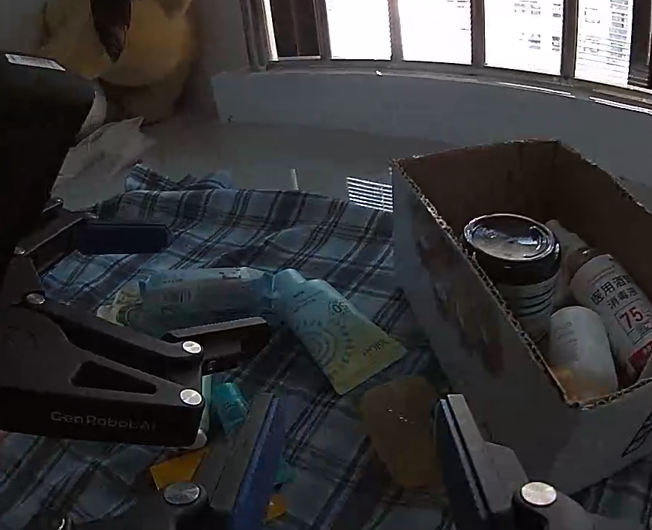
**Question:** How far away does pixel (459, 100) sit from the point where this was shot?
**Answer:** 532mm

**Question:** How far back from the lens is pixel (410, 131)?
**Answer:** 594mm

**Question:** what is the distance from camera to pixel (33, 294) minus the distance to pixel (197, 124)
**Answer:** -657mm

